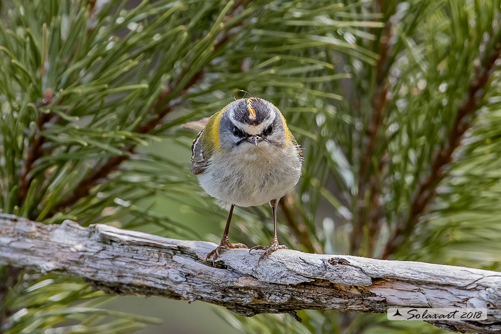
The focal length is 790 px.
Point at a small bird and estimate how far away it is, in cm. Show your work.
Position in the image: (247, 161)
Endpoints: (245, 247), (247, 99)
Size in pixels = sqrt((247 - 245)^2 + (247 - 99)^2) = 148 px
Physical size ≈ 6.5 cm
Depth = focal length * physical size / size in pixels = 790 * 6.5 / 148 = 34.7 cm
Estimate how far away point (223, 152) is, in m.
0.357
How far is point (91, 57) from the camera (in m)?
0.305
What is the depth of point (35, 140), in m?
0.312
